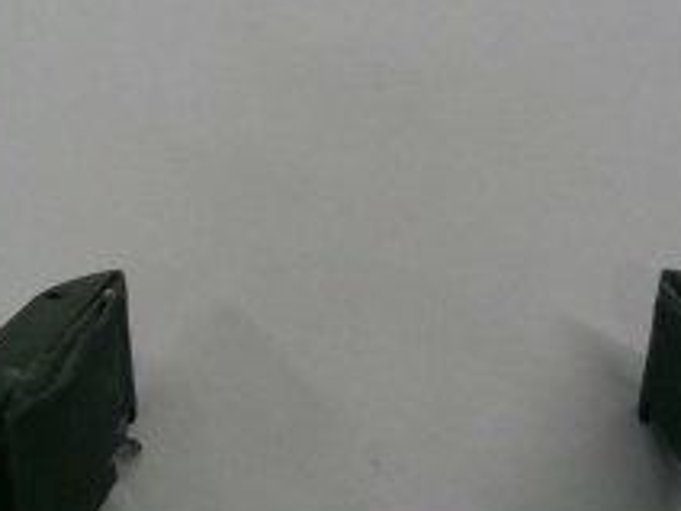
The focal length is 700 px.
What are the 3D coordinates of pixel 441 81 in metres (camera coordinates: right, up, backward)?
(0.020, 0.034, -0.138)

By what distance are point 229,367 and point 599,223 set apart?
68 mm

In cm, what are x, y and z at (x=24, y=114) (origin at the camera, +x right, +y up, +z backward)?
(-6.0, 2.7, -13.2)

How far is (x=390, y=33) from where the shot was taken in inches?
5.68

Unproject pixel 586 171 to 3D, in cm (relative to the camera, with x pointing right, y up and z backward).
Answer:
(4.5, 1.5, -12.8)

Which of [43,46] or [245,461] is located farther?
[43,46]

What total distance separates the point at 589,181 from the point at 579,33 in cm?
3.7

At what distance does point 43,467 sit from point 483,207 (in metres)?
0.084

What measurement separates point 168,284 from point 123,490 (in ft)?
0.109

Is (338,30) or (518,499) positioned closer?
(518,499)

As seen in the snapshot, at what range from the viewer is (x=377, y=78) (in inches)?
5.44

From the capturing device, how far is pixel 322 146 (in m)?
0.129

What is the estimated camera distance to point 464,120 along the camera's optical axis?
0.133 meters

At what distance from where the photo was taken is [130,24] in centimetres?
14.5

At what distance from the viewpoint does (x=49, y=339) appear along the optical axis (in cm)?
7.2

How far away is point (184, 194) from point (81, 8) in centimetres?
5.5

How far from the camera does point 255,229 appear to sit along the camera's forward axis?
0.394 feet

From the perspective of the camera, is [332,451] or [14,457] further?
[332,451]

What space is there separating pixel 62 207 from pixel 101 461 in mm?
57

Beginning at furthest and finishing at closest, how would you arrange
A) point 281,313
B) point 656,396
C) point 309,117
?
point 309,117, point 281,313, point 656,396

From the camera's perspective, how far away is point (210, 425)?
10.3cm

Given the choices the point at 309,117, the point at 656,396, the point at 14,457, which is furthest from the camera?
the point at 309,117

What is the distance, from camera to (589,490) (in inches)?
3.92
